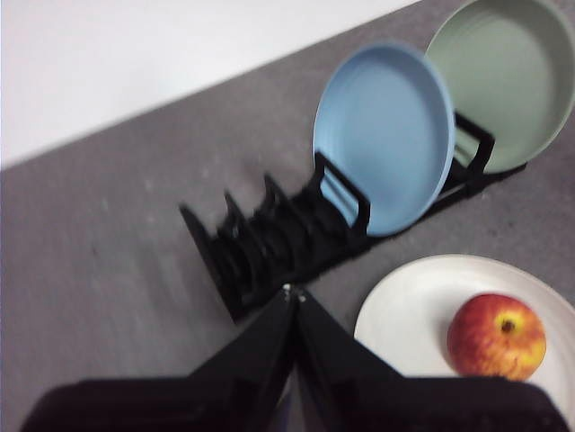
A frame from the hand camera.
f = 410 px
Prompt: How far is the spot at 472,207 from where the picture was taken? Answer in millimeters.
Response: 488 millimeters.

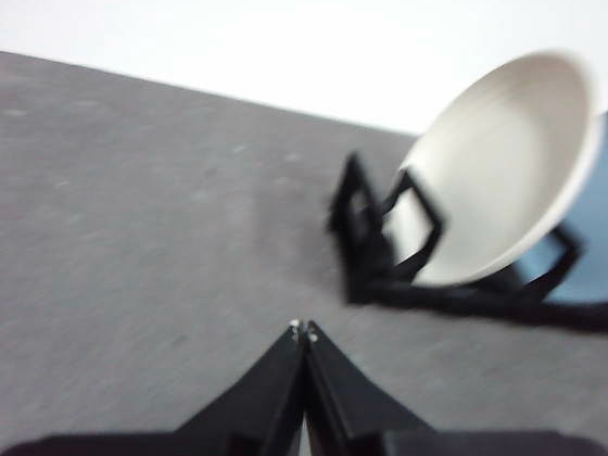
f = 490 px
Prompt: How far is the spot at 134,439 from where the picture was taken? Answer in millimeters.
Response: 56 millimeters.

